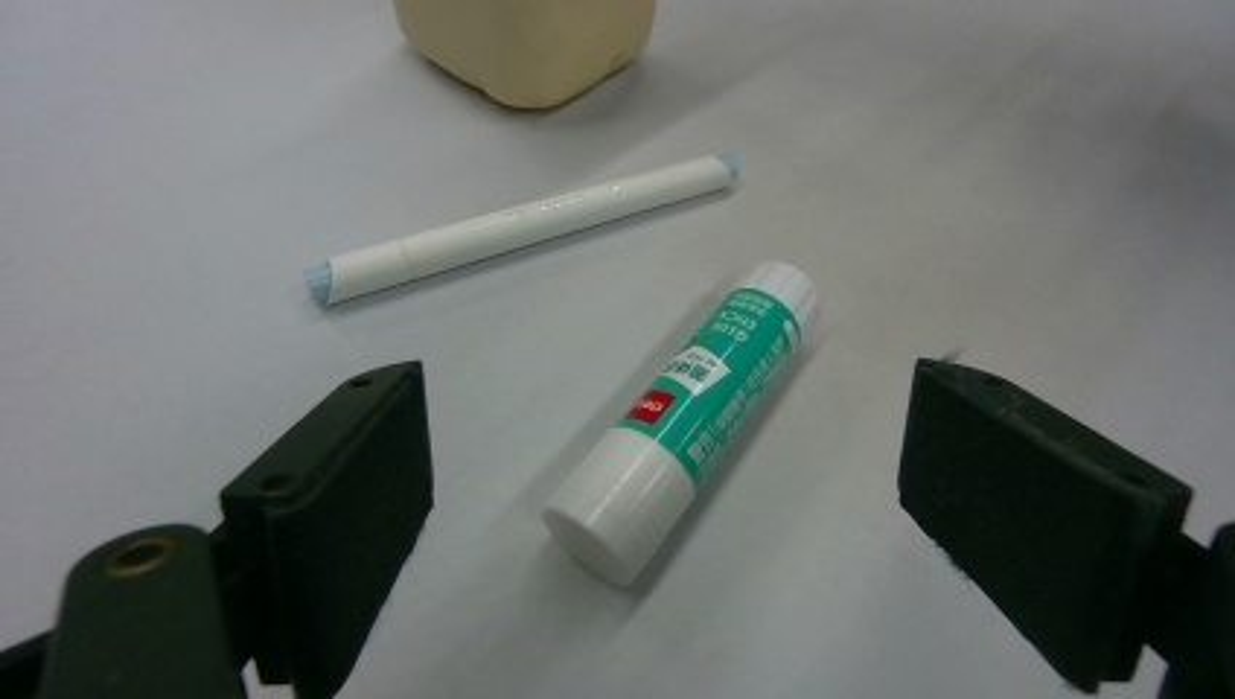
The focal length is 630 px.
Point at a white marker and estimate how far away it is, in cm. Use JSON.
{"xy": [452, 246], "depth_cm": 19.1}
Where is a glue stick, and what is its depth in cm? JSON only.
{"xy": [616, 508], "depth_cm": 13.7}
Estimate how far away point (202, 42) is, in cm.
25.1
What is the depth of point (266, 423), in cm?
16.4
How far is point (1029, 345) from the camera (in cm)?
20.7
